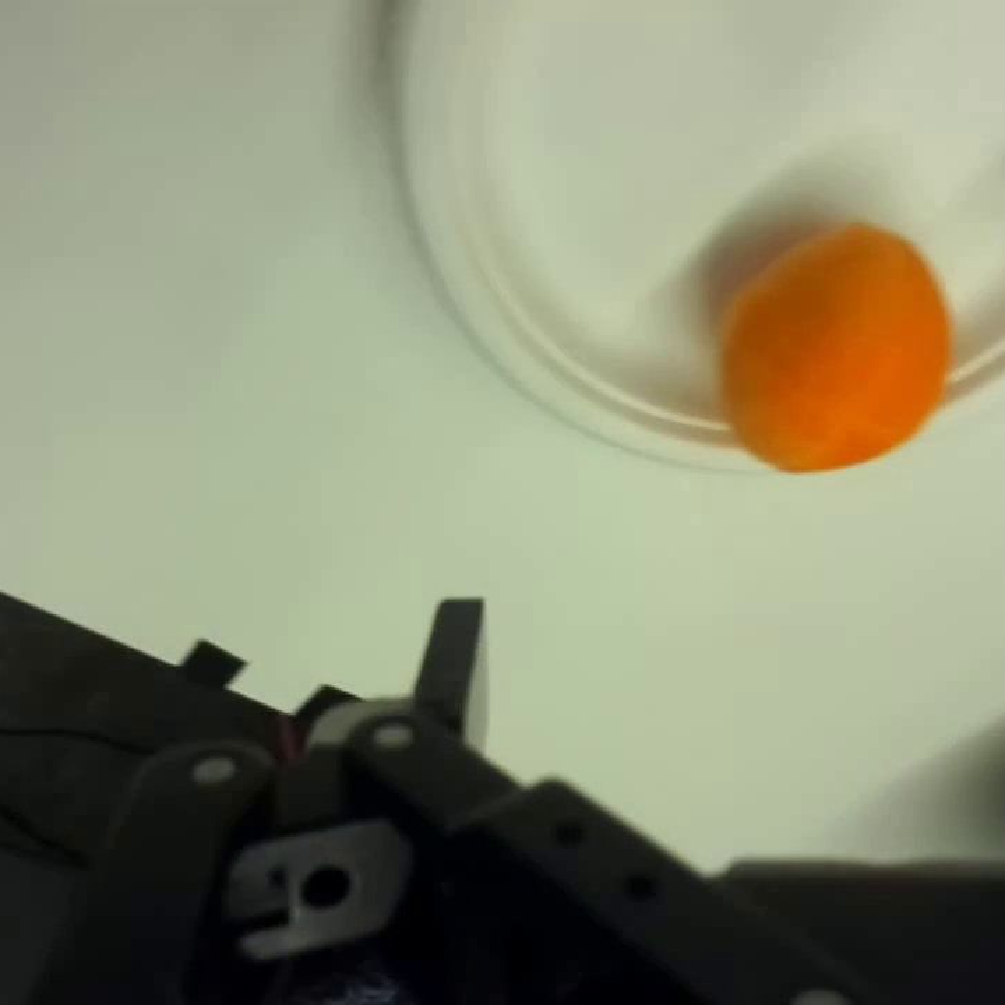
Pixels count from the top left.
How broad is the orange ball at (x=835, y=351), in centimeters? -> 5.4
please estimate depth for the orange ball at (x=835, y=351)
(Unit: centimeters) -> 22.1
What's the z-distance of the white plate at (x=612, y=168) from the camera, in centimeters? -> 23.0
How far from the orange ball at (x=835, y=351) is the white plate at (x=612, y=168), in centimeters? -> 6.4
